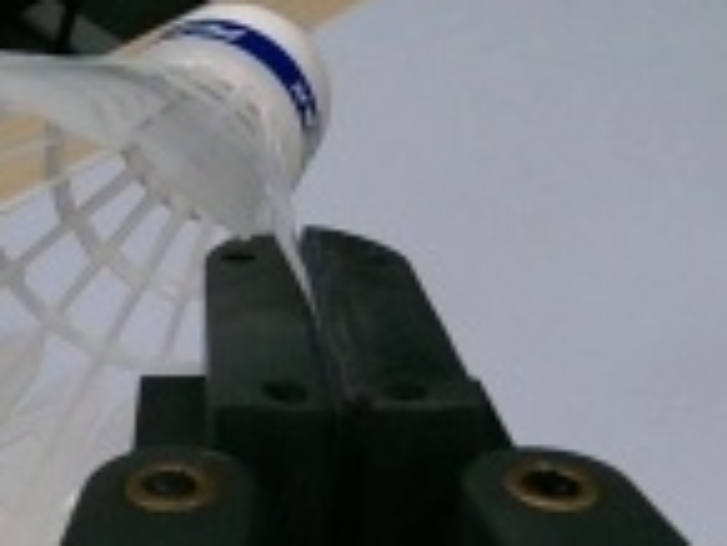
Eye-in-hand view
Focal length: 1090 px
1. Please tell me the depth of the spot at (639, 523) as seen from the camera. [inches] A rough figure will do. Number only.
3
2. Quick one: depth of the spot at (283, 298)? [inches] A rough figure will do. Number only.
4
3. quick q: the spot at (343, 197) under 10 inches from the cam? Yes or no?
no
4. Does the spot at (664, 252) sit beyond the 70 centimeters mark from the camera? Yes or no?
no
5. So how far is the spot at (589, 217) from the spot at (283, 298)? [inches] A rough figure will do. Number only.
14
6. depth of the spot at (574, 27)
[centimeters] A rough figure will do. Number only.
56
